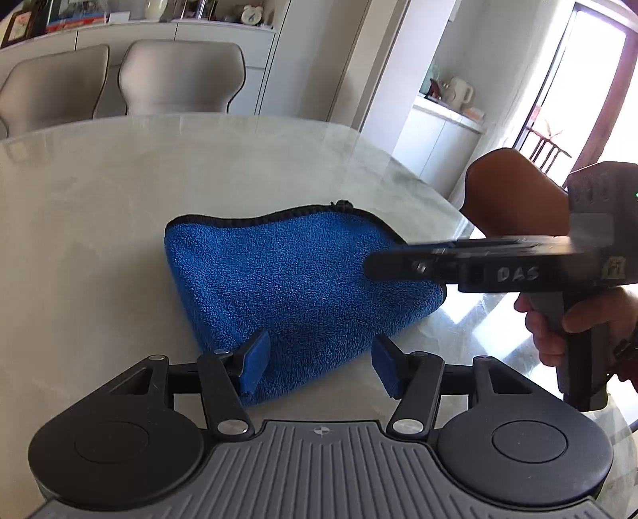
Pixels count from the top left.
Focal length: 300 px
Q1. Camera distance of the spot at pixel (393, 98)? Answer in metres. Number only.
A1. 1.195

Q2. Camera distance of the pale marble-look worktop at (119, 207)? Answer in metres. Number only.
A2. 0.235

Q3. Camera distance of the spot at pixel (512, 172)? Answer in metres. Number only.
A3. 0.701

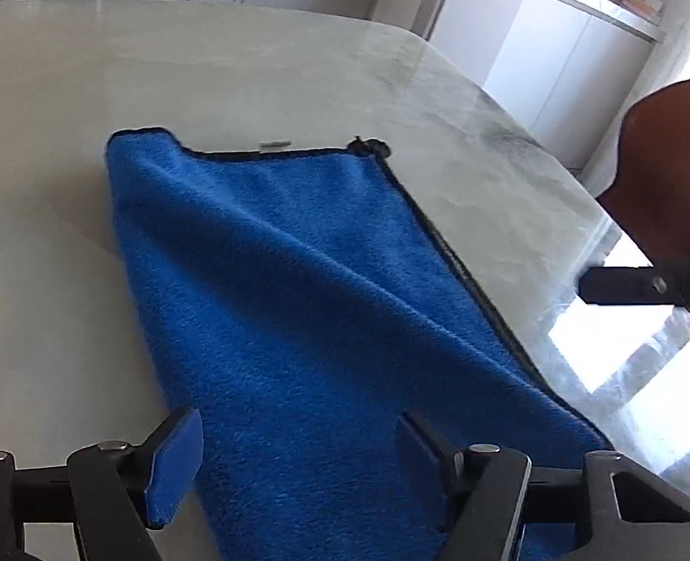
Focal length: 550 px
Q4. Camera distance of the blue towel at (296, 296)? Answer in metres. Number only.
A4. 0.240

Q5. Camera distance of the spot at pixel (285, 523)? Answer in metres. Number only.
A5. 0.165

Q6. Camera distance of the spot at pixel (338, 208)? Answer in metres. Number only.
A6. 0.311

